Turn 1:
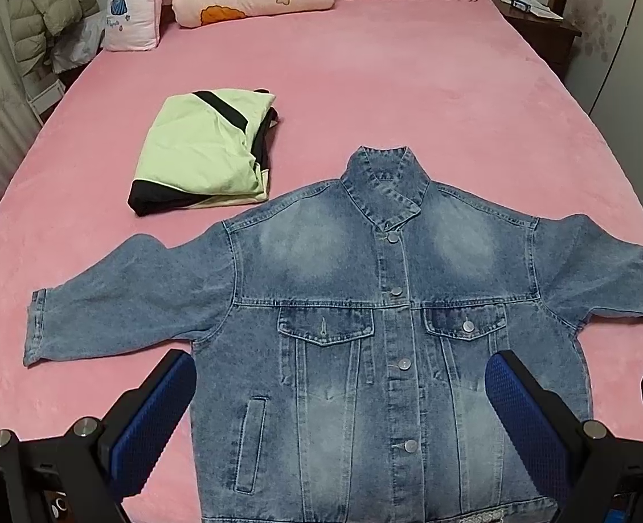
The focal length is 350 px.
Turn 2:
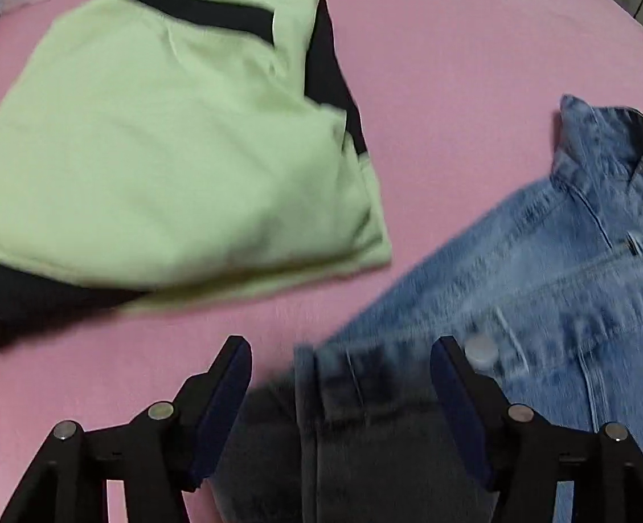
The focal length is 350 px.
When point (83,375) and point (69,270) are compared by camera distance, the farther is point (83,375).
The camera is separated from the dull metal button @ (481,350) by 150 mm.
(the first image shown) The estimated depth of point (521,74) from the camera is 786 mm.
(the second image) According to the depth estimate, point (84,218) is 138 mm from the camera.
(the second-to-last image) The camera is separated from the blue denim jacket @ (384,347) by 440 mm.
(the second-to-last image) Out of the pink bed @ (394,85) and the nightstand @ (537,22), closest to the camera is the pink bed.
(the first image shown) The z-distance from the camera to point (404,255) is 511 mm.
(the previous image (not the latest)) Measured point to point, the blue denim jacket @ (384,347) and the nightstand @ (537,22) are 1701 mm apart.
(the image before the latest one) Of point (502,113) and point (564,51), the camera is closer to point (502,113).
